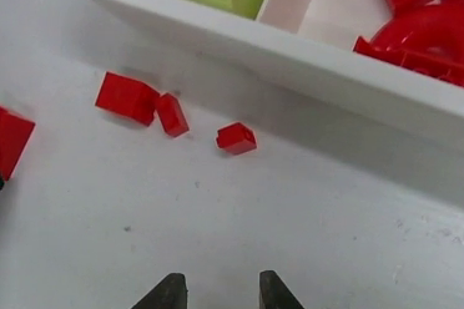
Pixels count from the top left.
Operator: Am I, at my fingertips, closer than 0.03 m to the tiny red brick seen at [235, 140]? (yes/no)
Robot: no
